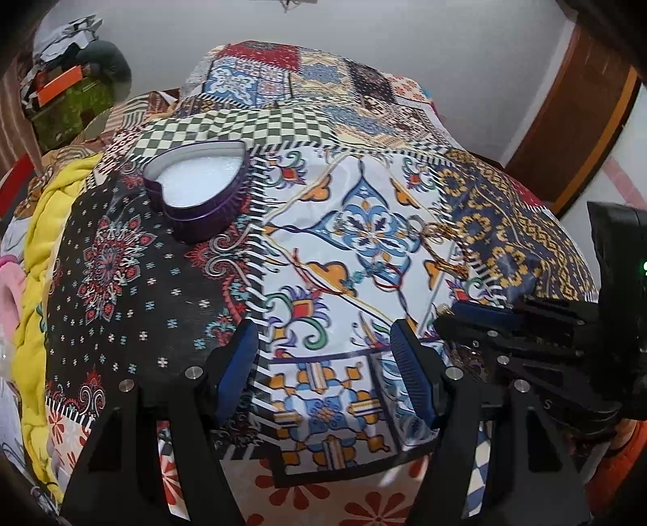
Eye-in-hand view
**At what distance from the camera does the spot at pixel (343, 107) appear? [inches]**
14.3 inches

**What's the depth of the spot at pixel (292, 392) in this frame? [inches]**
4.6 inches

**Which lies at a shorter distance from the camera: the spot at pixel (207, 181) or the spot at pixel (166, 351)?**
The spot at pixel (166, 351)

